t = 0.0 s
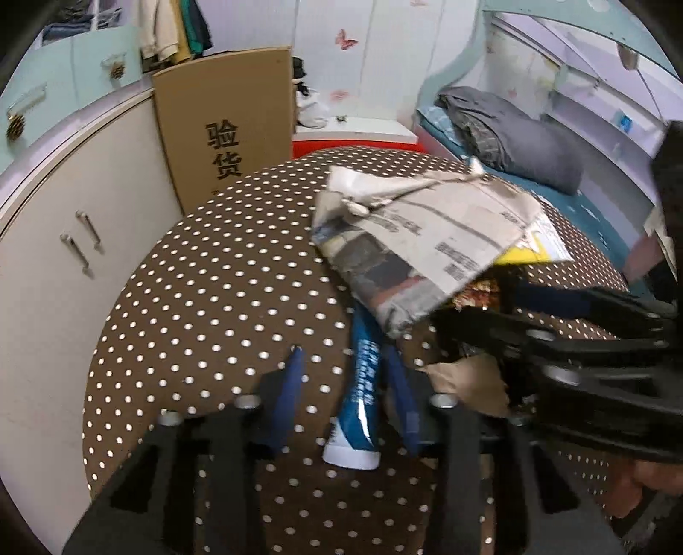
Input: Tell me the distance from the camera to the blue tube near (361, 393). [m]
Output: 0.108
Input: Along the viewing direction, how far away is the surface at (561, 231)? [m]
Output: 0.242
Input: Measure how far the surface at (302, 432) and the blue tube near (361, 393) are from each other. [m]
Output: 0.033
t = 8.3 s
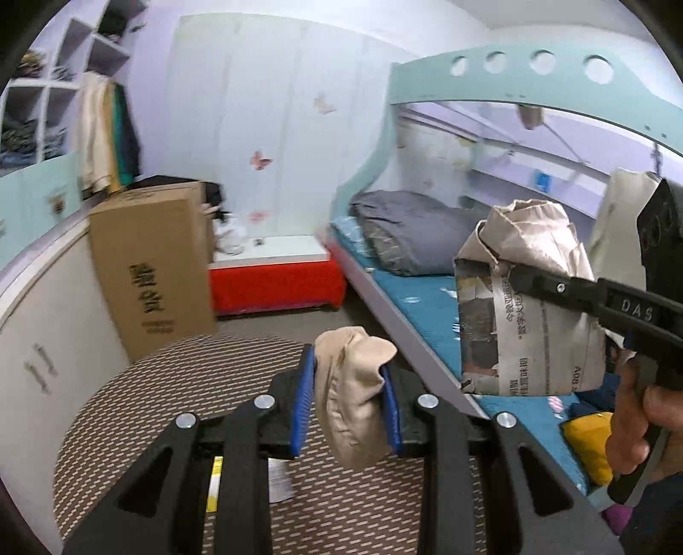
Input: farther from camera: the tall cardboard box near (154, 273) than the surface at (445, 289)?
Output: no
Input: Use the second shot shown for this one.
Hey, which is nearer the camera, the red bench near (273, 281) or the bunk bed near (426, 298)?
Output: bunk bed
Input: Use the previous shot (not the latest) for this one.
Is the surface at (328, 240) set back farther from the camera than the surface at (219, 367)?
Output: yes
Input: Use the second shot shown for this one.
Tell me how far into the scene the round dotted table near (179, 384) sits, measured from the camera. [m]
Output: 0.302
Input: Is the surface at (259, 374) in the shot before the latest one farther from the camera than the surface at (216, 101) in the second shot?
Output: no
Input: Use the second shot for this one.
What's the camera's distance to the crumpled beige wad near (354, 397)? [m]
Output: 0.099
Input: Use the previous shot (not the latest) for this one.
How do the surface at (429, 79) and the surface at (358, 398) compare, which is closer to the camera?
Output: surface at (358, 398)
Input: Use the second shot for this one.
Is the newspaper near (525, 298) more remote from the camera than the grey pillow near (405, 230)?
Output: no
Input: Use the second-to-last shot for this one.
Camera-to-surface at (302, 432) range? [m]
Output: 0.104
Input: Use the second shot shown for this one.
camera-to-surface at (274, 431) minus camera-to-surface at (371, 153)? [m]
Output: -1.498
